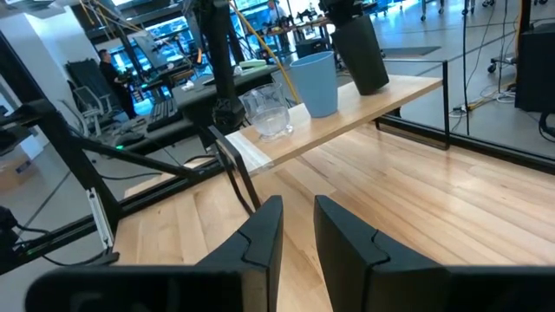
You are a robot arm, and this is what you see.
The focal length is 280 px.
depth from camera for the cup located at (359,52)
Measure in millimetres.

513mm

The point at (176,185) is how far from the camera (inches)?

30.2in

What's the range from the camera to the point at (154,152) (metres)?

1.102m

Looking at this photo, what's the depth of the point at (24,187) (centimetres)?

355.4cm

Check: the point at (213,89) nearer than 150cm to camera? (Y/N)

Y

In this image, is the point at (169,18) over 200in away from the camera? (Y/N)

N

